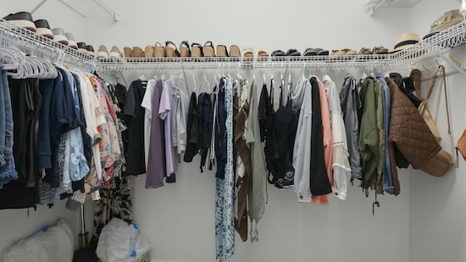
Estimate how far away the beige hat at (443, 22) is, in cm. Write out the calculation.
Endpoints: (423, 37), (463, 18)
Actual span ~ 28.0 cm
Span in pixels = sqrt((463 - 423)**2 + (37 - 18)**2) = 44 px
Focal length ~ 260 px
Distance = focal length * actual span / span in pixels = 260 * 28.0 / 44 = 165.5 cm
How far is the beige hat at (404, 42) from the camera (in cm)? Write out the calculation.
Endpoints: (392, 50), (419, 40)
Actual span ~ 21.8 cm
Span in pixels = sqrt((419 - 392)**2 + (50 - 40)**2) = 29 px
Distance = focal length * actual span / span in pixels = 260 * 21.8 / 29 = 195.4 cm
